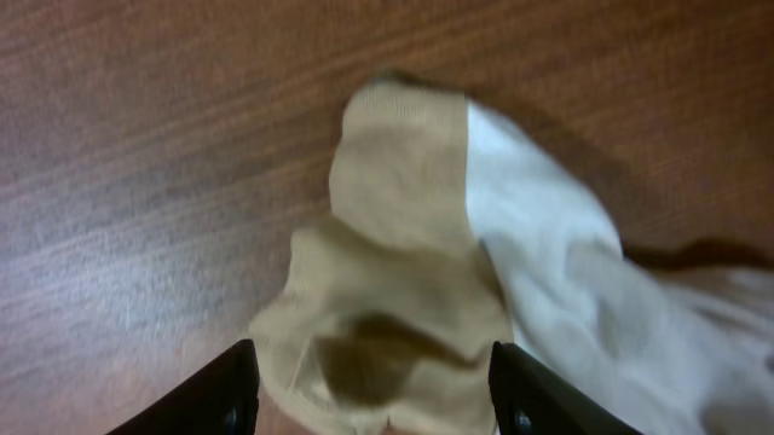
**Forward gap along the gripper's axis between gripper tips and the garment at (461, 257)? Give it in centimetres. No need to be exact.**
3 cm

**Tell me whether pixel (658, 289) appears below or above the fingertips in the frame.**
Above

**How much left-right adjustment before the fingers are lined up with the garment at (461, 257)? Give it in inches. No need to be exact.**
Right: 1 in

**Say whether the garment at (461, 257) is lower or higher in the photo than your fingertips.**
Higher

